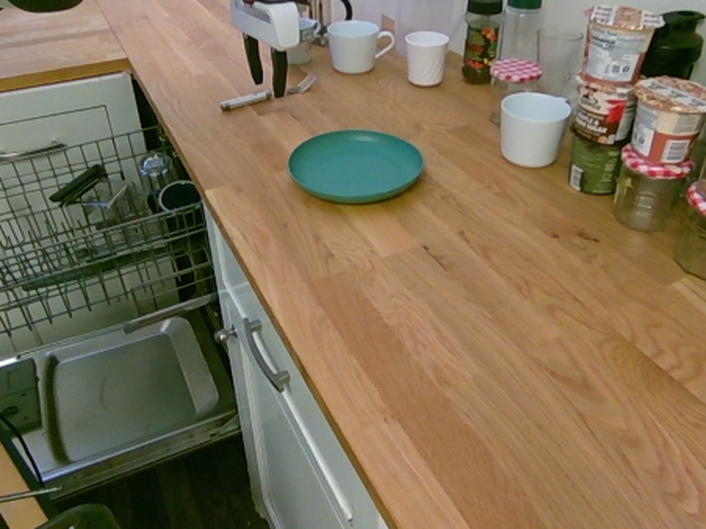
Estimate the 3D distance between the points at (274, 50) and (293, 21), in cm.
6.9
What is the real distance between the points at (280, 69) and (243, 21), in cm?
12.4
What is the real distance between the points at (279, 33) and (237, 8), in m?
0.171
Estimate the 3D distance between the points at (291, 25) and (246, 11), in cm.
13.0
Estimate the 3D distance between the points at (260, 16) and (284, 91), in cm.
13.5
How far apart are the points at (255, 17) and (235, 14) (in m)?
0.096
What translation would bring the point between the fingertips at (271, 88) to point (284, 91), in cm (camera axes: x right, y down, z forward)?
2.9, 1.2, -3.7
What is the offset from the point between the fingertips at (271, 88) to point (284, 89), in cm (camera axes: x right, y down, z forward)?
2.9, 1.0, -3.9
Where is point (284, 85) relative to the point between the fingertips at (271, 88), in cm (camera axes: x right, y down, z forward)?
3.0, 0.3, -4.5
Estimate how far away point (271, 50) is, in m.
1.034
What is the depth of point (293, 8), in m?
0.975
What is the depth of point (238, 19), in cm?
110.0
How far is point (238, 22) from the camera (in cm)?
110.5
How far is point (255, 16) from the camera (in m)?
1.029
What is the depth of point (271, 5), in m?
0.961
